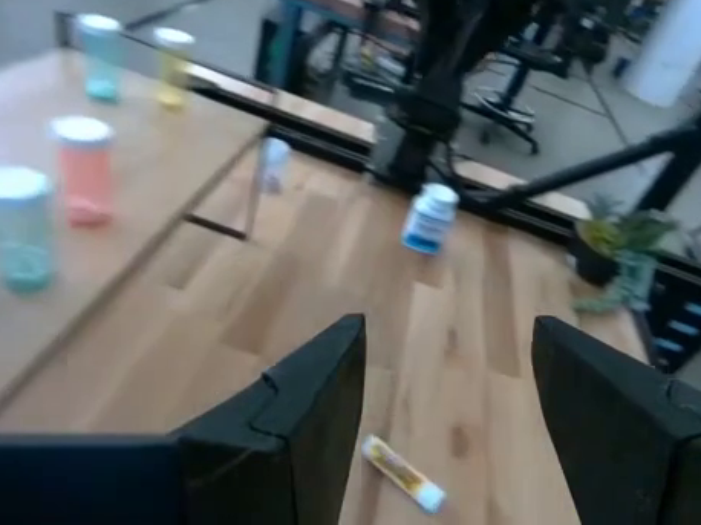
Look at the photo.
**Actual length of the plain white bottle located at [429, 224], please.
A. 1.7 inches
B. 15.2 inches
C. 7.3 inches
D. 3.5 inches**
D.

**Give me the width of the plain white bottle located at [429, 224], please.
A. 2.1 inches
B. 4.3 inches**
A.

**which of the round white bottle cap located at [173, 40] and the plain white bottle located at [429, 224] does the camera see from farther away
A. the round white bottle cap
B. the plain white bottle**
B.

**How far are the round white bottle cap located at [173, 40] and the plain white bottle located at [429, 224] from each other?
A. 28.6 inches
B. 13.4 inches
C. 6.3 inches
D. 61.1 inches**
B.

